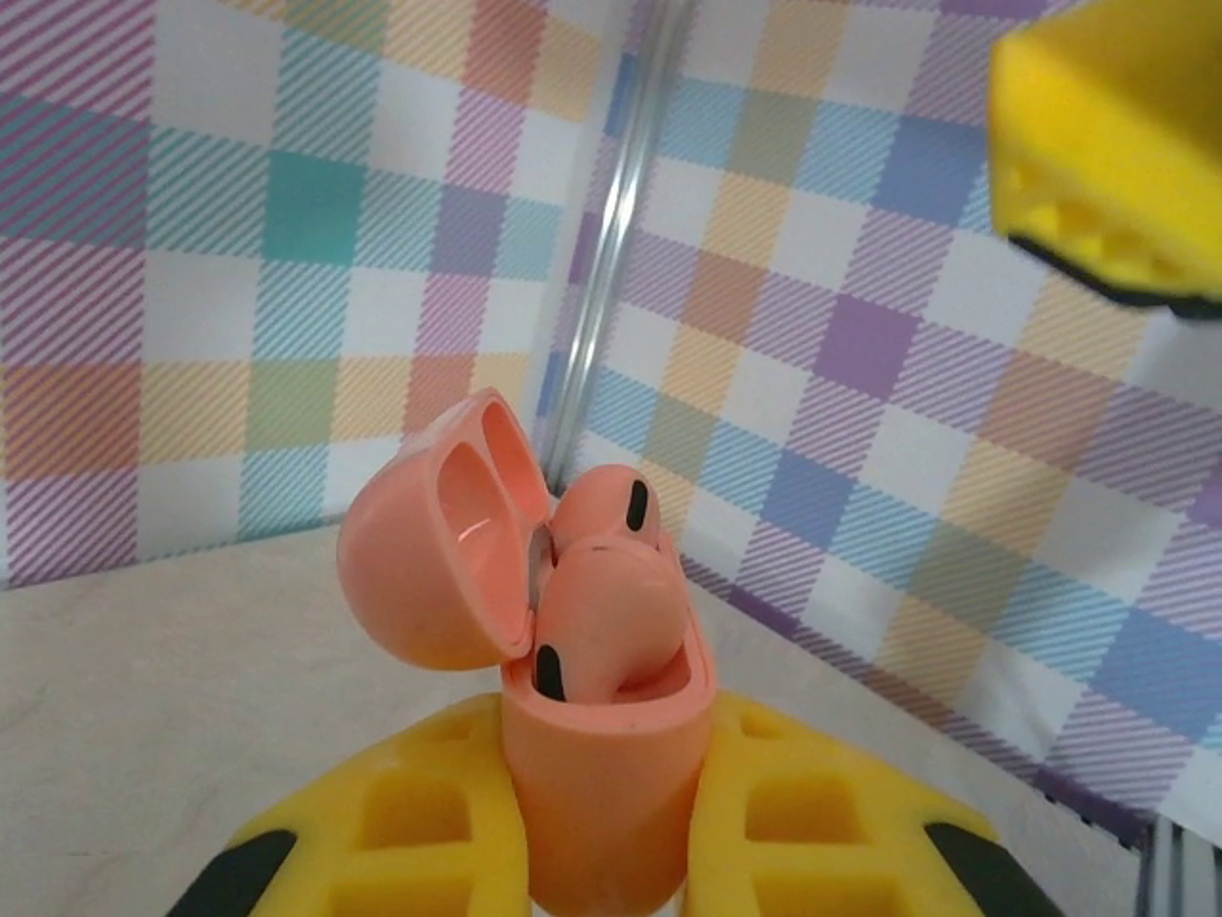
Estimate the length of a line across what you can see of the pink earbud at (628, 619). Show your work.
Actual size ≈ 1.4 cm
Endpoints: (537, 619), (686, 619)
Size in pixels = 686 - 537 = 149 px
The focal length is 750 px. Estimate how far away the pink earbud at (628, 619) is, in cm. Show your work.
Depth = focal length × actual size / size in pixels = 750 × 1.4 / 149 = 7.0 cm
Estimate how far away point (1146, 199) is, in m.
0.117
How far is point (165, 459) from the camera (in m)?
0.620
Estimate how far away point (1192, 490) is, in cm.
61.5
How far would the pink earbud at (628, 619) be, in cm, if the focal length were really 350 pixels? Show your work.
Depth = focal length × actual size / size in pixels = 350 × 1.4 / 149 = 3.3 cm
